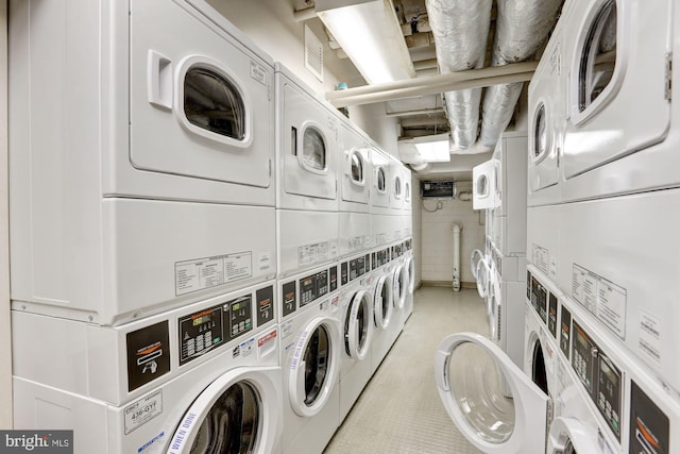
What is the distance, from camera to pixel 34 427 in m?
0.93

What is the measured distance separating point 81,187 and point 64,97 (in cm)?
25

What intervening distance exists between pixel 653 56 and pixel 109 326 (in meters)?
1.22

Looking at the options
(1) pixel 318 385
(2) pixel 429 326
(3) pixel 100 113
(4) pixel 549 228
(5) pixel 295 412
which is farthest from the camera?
(2) pixel 429 326

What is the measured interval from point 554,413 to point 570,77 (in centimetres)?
111

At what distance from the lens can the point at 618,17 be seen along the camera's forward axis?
65cm

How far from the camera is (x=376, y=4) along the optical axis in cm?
164

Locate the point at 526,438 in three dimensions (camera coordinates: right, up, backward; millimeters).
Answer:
(664, -753, -1155)

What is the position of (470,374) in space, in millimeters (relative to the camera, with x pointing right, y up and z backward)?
(1150, -1305, -2865)

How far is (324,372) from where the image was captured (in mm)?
1940

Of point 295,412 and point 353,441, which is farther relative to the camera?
point 353,441

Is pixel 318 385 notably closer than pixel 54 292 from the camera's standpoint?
No

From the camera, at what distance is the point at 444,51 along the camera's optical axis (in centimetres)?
205

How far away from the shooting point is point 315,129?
68.7 inches

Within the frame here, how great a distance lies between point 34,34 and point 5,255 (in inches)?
25.5

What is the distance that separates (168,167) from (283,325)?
2.79 ft

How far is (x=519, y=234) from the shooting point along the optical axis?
2.40 m

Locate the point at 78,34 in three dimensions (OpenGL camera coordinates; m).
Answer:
(-0.66, 0.48, -0.82)

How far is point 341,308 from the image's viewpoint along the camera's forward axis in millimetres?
2109

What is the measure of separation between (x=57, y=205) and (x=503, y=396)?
9.35 feet

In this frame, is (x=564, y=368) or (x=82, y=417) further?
(x=564, y=368)

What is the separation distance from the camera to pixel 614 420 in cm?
69

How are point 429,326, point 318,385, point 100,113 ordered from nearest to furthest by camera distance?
point 100,113, point 318,385, point 429,326
